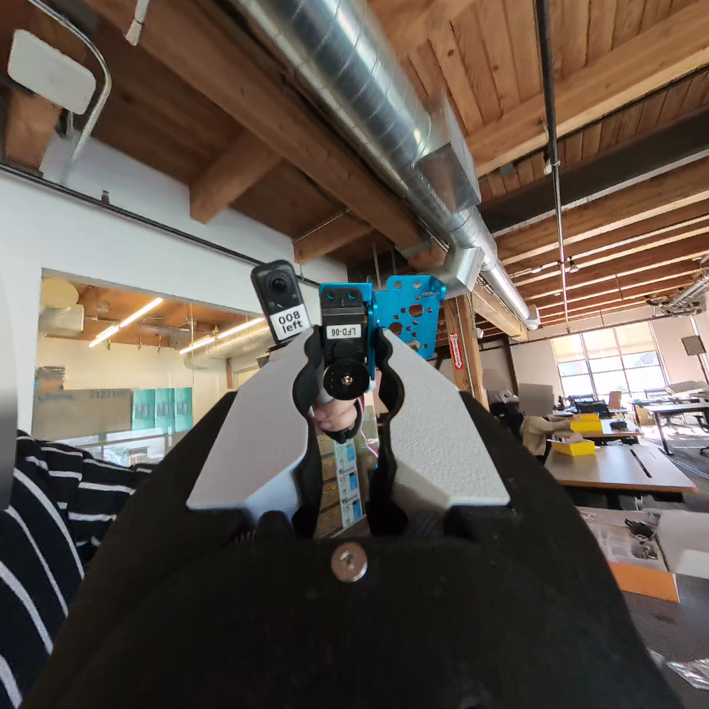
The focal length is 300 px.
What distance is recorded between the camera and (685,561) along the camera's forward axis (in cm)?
91.4

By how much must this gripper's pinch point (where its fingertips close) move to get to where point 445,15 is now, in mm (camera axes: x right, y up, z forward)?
(426, 1567, 1232)

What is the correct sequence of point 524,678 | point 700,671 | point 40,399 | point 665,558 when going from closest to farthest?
1. point 524,678
2. point 700,671
3. point 665,558
4. point 40,399

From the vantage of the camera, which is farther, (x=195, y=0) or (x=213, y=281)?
(x=213, y=281)

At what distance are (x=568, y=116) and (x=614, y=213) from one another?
2.17 meters

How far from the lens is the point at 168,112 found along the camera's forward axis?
6.534 ft

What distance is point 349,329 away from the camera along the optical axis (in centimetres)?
13.7

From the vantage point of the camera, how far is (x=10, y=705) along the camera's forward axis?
22.7 centimetres

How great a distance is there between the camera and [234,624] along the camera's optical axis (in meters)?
0.04

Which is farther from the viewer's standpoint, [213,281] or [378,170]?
[213,281]

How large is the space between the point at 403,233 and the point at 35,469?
109.68 inches

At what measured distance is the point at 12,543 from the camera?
0.27m

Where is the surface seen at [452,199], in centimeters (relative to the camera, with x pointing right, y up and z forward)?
(68.4, 108.3, 208.5)

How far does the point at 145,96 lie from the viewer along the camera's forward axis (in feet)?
6.19

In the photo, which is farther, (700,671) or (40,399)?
(40,399)

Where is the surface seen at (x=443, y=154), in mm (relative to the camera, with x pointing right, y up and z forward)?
(503, 1128, 1678)

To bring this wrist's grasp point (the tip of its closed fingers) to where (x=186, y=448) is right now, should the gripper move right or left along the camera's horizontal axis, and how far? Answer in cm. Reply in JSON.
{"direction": "left", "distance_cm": 4.1}

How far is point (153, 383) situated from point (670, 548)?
5929mm

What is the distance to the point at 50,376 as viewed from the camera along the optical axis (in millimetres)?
3201

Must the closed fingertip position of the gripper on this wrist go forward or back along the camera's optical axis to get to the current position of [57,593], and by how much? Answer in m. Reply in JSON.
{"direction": "forward", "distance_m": 0.130}

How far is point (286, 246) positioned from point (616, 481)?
11.705ft

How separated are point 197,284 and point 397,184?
70.26 inches

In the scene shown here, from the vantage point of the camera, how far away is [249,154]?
2.10m

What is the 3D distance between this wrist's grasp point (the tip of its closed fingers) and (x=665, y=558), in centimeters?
152.3

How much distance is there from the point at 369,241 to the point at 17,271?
124.62 inches

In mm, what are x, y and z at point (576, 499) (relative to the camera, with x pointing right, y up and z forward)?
(1572, -1029, 2106)

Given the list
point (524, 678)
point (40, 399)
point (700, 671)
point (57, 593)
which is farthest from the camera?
point (40, 399)
